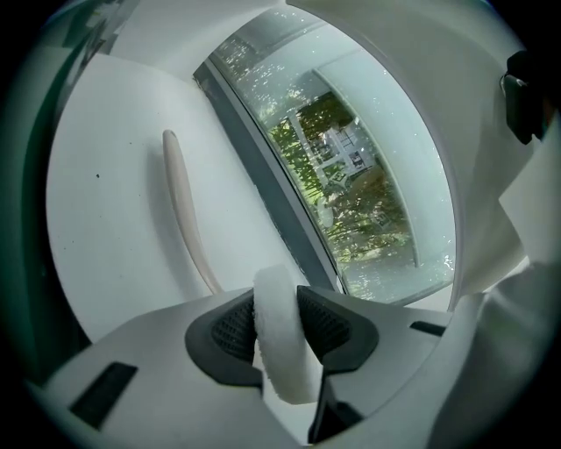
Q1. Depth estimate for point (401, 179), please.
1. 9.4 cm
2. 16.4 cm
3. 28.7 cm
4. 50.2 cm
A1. 3.

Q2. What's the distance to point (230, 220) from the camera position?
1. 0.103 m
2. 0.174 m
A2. 2.

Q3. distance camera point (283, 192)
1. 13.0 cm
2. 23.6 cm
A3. 2.

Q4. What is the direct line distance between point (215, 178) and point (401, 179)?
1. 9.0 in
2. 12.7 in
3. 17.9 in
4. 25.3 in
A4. 3.

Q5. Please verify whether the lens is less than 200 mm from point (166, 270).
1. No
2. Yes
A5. 2.

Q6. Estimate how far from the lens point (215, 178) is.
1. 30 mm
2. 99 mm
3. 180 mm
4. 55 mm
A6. 3.

